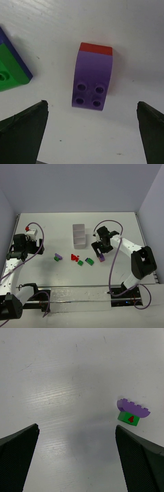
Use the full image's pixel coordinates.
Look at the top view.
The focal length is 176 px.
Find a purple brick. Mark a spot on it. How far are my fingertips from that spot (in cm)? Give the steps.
Where the fingertips would meet: at (91, 105), depth ~ 14.9 cm
Purple brick: at (92, 77), depth ~ 15.1 cm
Forward = object depth - fingertip depth = 15.1 - 14.9 = 0.2 cm
Right of the fingertips ~ 0.0 cm
Down from the fingertips ~ -2.3 cm
Total distance = sqrt(forward**2 + right**2 + down**2) = sqrt(0.2**2 + 0.0**2 + (-2.3)**2) = 2.3 cm
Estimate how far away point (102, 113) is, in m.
0.229
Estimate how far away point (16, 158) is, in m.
0.092
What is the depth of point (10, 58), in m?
0.171
